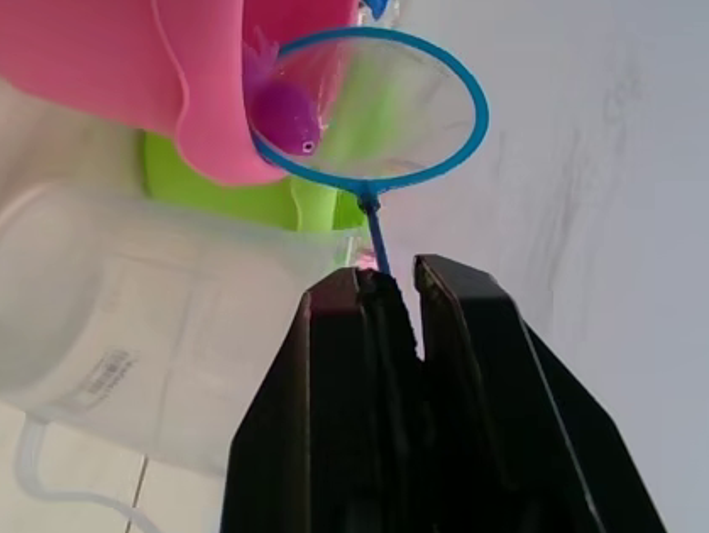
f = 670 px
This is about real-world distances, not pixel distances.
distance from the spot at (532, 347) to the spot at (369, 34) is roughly 141 mm
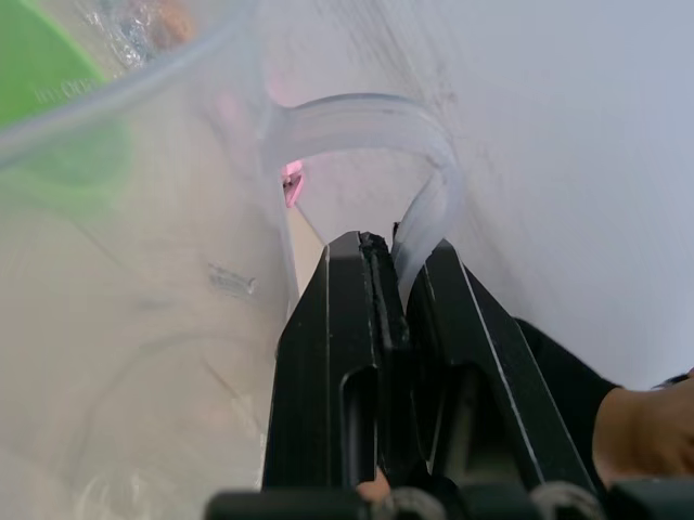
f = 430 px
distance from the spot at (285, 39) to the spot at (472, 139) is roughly 293 mm
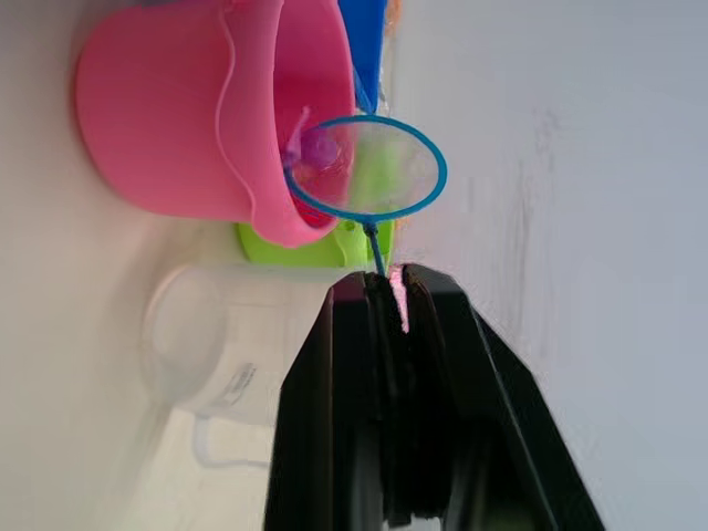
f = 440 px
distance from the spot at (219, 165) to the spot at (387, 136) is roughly 75 mm
